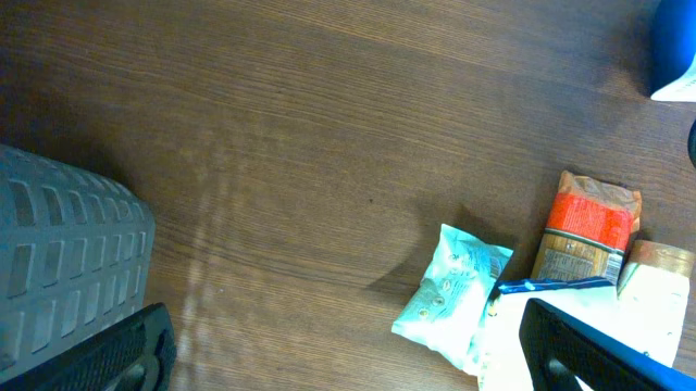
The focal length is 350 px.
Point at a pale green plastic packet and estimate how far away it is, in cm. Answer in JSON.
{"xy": [438, 319], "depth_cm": 33.2}
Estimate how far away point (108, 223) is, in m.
0.264
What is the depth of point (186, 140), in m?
0.371
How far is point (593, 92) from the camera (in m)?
0.398
